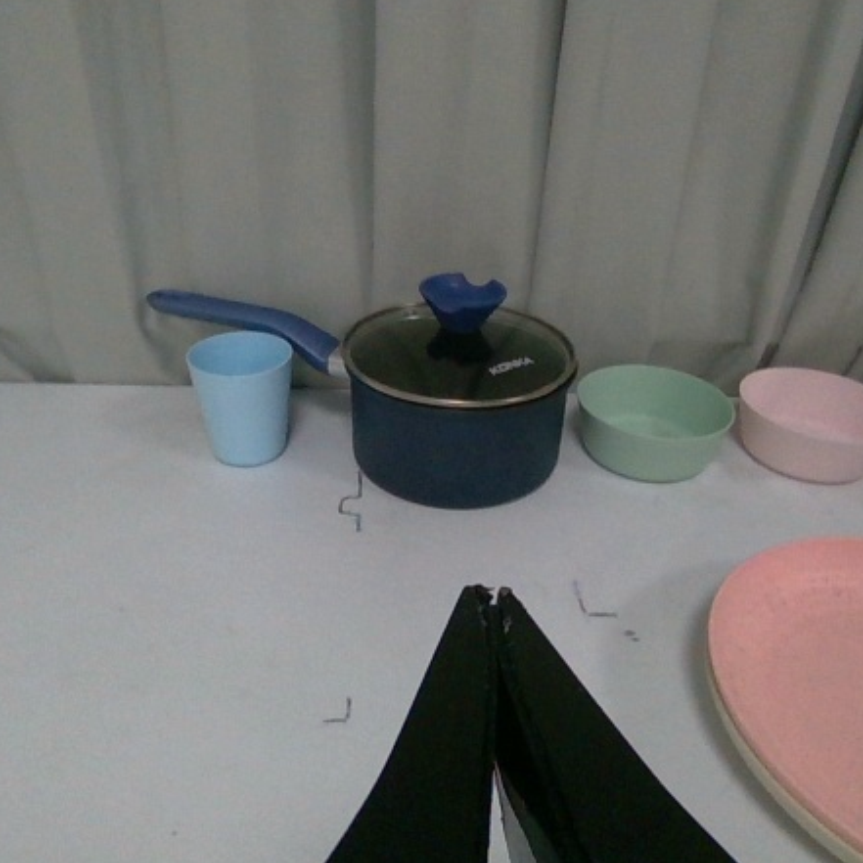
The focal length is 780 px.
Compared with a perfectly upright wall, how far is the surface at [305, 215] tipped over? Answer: 4 deg.
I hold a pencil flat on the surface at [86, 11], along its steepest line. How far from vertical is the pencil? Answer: 5 deg.
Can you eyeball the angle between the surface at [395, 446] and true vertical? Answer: 6 deg.
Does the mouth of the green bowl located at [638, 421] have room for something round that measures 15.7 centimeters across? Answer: No.
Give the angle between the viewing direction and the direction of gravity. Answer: 59 deg.
